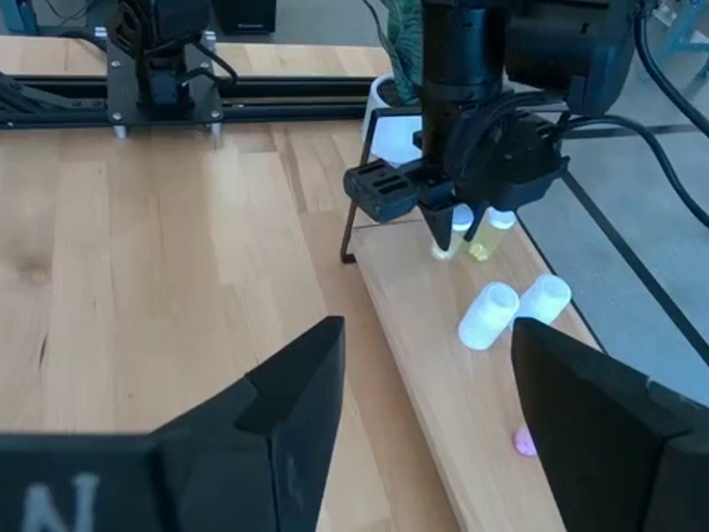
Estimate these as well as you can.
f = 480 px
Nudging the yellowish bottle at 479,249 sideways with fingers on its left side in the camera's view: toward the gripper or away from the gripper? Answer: away from the gripper
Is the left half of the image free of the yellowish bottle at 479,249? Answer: yes
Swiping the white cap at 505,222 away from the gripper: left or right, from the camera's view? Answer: right
